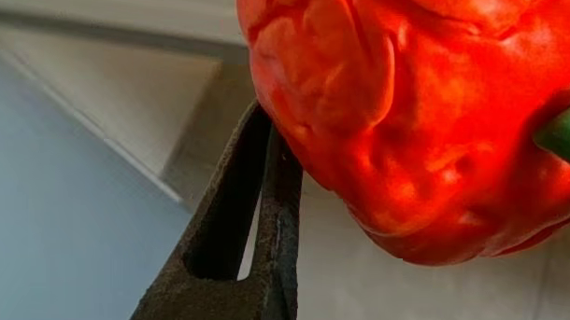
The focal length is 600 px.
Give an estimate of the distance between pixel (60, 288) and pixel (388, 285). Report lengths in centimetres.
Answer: approx. 54.5 cm
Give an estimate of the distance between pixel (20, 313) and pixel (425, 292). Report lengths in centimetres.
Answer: approx. 64.6 cm
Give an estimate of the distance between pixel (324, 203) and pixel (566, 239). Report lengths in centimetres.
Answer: approx. 48.0 cm
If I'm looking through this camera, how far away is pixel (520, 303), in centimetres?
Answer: approx. 106.4 cm
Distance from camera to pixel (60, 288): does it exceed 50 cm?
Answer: yes
